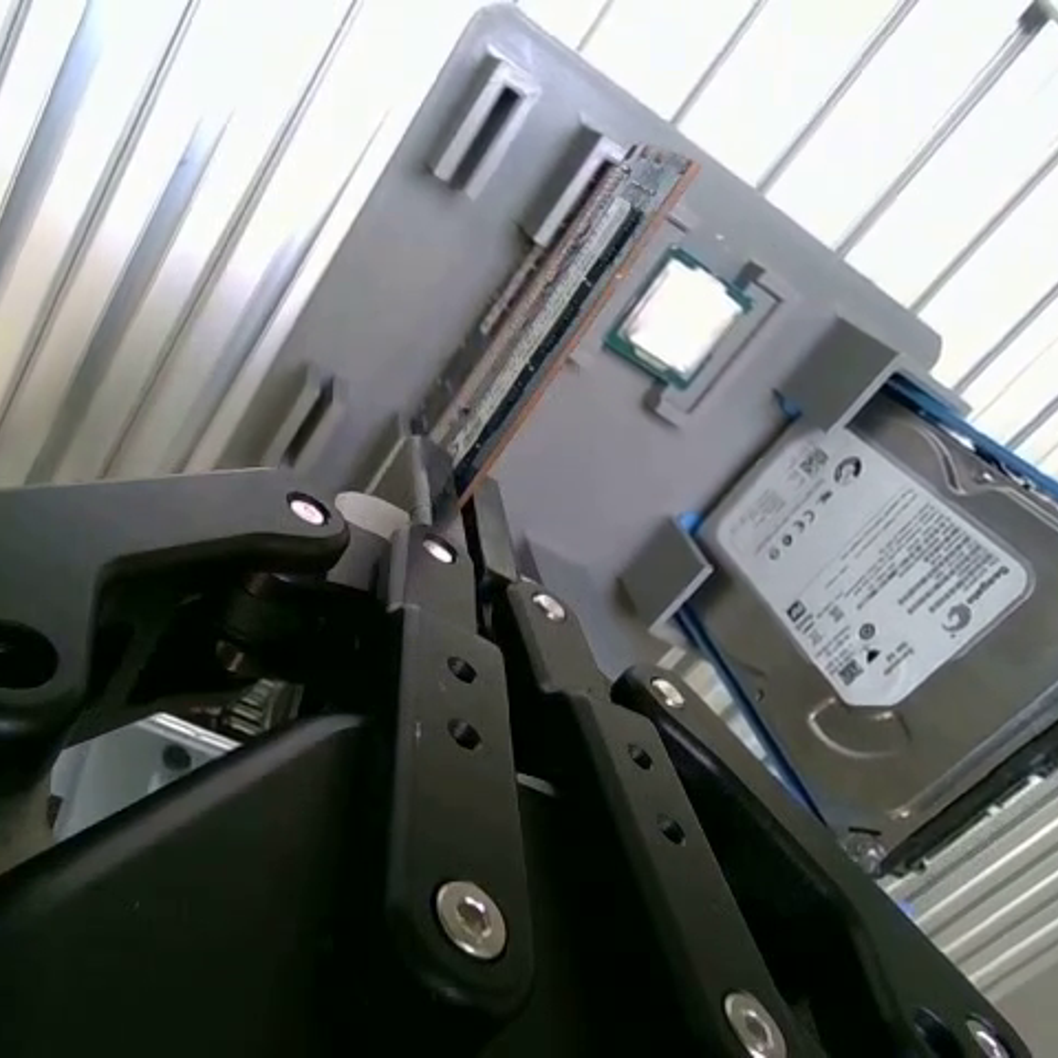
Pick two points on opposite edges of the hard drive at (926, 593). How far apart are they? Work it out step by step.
Actual span ≈ 9.9 cm
Endpoints: (759, 714), (1051, 504)
Apparent span = √((1051 − 759)² + (714 − 504)²) = 360 px
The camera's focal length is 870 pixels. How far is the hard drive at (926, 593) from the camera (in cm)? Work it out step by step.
Distance = focal length × actual span ÷ apparent span = 870 × 9.9 ÷ 360 = 23.9 cm
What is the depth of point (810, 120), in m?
0.278
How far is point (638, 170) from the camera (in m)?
0.133
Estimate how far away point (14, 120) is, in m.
0.262
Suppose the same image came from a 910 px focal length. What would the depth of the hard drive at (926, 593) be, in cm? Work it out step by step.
Distance = focal length × actual span ÷ apparent span = 910 × 9.9 ÷ 360 = 25.0 cm
